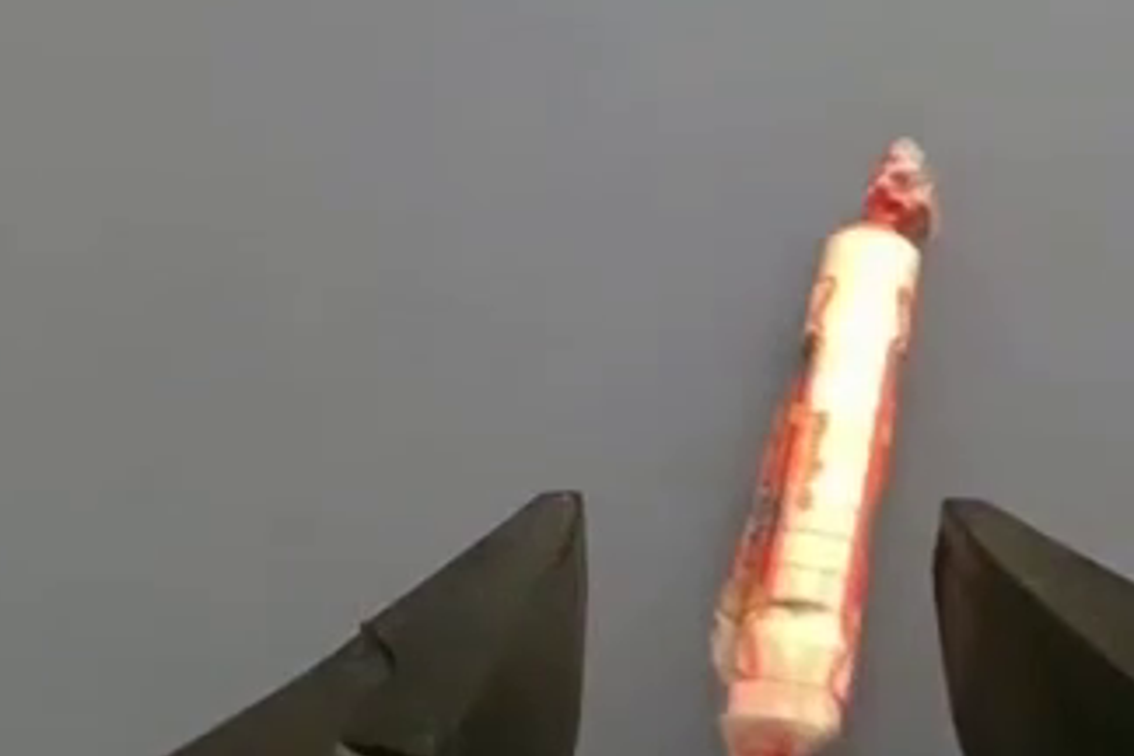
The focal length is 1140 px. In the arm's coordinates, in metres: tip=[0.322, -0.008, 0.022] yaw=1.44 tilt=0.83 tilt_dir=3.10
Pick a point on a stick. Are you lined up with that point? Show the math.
Stick: at (803, 495)
Where the gripper would land if lowered vertically: (778, 584)
Error right in the image ≈ 0.003 m
Error up in the image ≈ 0.010 m
Image right, in the arm's axes = (cos(yaw), sin(yaw)) = (cos(1.44), sin(1.44)) = (0.130, 0.991)
Image up, in the arm's axes = (-sin(yaw), cos(yaw)) = (-0.991, 0.130)
Move = error right × image right + error up × image up = 0.003 × (0.130, 0.991) + 0.010 × (-0.991, 0.130) = (-0.010, 0.004) m
New position = tip + move = (0.322, -0.008) + (-0.010, 0.004) = (0.312, -0.004) m
Length of the move = √((-0.010)² + 0.004²) = 0.011 m
Lined up (within 0.02 m)? 0.011 < 0.02, so yes
